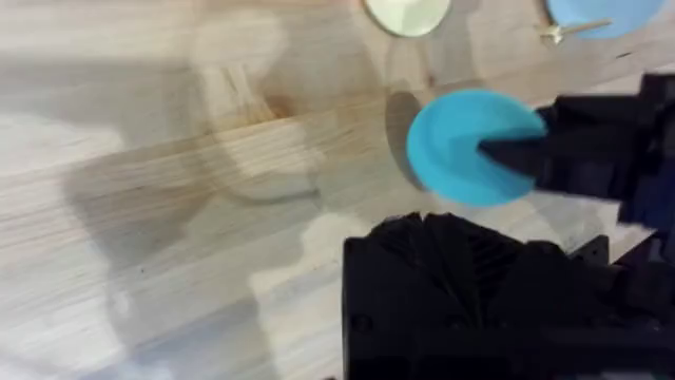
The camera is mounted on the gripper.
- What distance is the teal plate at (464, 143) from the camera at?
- About 0.318 meters.
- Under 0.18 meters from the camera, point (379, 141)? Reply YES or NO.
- NO.
